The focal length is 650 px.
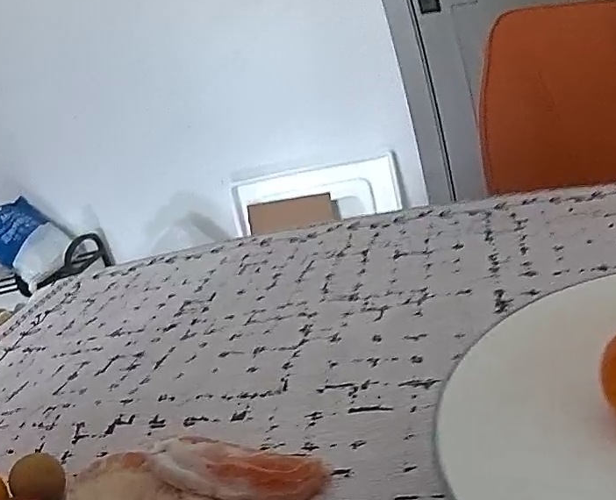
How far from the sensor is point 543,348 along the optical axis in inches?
9.88

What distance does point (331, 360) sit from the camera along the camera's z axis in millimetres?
332

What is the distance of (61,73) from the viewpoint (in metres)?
1.84

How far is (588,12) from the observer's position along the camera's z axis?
2.446 ft

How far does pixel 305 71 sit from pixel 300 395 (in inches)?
59.66

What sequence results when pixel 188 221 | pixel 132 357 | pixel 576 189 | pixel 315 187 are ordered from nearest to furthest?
pixel 132 357
pixel 576 189
pixel 315 187
pixel 188 221

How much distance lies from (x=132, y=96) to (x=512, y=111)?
4.544 ft

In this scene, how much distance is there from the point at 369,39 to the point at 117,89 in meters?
0.74

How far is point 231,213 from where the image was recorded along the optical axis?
190.8 cm

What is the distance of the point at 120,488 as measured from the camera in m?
0.25

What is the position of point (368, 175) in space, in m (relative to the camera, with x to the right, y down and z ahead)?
(0.165, -0.203, 1.769)

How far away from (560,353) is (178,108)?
1700 millimetres

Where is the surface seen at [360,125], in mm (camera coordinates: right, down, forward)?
(141, -336, 1743)

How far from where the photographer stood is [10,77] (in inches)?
73.64

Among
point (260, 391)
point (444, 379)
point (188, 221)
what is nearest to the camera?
point (444, 379)

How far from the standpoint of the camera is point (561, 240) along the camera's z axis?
1.341ft

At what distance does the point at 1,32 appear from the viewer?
1816mm

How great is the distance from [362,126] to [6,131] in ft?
3.68

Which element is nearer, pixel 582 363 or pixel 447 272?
pixel 582 363

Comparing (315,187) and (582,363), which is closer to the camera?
(582,363)

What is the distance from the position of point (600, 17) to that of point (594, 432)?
0.69 m

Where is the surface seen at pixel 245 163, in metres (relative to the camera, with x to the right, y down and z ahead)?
(-0.174, -0.248, 1.849)

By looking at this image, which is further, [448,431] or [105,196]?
[105,196]
